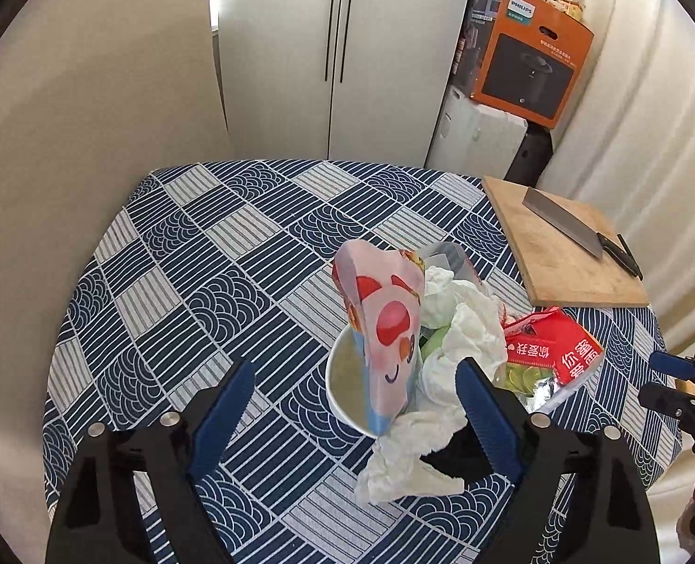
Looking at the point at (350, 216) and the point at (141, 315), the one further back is the point at (350, 216).
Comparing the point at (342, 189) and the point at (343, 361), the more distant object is the point at (342, 189).
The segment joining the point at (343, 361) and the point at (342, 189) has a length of 292 mm.
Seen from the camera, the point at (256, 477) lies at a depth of 190 mm.
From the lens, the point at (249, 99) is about 1045 mm away.
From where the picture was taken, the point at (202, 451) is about 64 mm away.
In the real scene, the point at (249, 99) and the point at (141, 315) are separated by 1182 mm, point to point.
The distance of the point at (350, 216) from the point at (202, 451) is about 334 mm.
